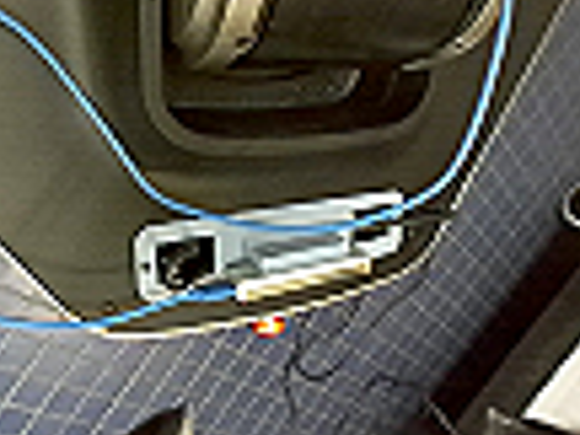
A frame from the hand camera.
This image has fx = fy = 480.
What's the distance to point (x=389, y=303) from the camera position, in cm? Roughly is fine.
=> Approximately 101 cm.
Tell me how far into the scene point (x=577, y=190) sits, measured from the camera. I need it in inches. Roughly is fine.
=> The camera is 47 in from point (x=577, y=190).
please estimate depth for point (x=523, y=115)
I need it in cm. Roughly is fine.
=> Somewhere near 102 cm.
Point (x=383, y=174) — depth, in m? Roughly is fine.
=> It's roughly 0.39 m from the lens.
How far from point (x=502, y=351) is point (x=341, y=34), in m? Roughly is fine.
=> Around 1.30 m, point to point.
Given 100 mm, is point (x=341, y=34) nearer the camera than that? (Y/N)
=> N.
